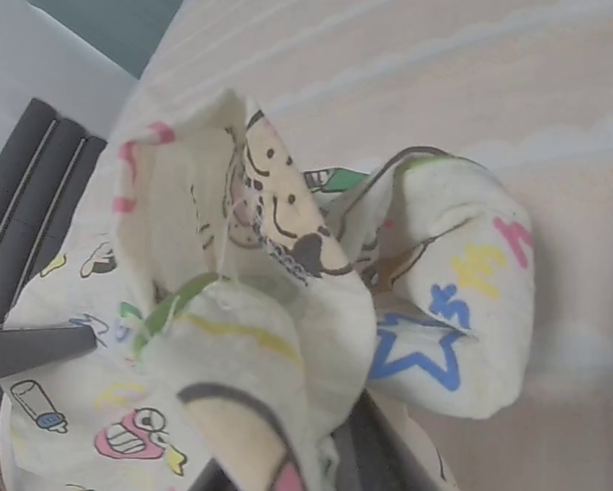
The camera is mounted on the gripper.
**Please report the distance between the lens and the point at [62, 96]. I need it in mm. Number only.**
1667

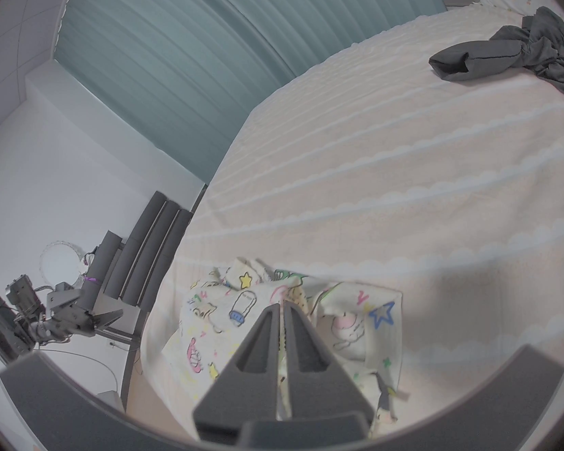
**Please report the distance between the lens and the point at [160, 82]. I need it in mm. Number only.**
1051

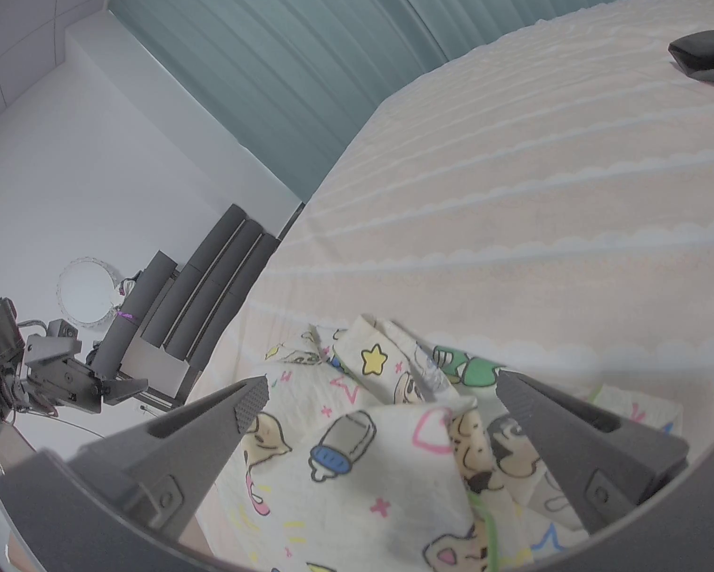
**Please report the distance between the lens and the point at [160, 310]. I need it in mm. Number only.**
1381

